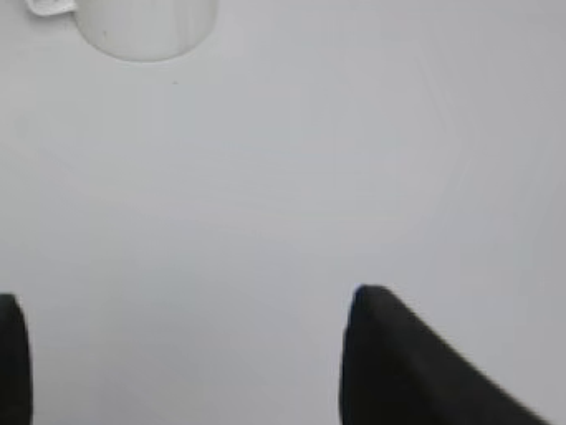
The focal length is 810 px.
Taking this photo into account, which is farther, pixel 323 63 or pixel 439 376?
pixel 323 63

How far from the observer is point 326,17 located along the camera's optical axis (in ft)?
1.63

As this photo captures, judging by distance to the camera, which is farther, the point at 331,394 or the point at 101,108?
the point at 101,108

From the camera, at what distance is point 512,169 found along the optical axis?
438 millimetres

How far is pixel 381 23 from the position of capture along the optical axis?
49.7cm

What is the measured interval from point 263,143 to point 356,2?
5.05 inches

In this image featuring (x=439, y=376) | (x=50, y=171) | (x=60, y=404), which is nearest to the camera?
(x=439, y=376)

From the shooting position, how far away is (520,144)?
449 mm

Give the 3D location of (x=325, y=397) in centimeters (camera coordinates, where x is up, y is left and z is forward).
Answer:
(-8.0, -1.8, 35.8)

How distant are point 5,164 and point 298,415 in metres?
0.20

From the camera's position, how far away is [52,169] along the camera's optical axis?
1.372 ft

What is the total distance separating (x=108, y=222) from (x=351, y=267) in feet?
0.40

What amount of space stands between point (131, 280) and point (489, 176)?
19.2 cm

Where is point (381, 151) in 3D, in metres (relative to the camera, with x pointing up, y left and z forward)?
(0.033, -0.052, 0.439)

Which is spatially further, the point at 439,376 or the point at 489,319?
the point at 489,319

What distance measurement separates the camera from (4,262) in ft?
1.26

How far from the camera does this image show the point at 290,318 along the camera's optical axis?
37.9 cm

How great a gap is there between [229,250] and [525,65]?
0.698 feet

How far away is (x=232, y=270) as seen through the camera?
15.38 inches

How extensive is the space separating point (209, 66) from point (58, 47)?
9.2 centimetres

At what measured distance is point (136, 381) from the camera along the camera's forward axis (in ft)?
1.16

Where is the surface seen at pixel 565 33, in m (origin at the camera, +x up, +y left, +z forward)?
(0.106, -0.166, 0.500)

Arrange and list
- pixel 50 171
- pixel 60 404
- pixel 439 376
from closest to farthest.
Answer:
pixel 439 376 → pixel 60 404 → pixel 50 171
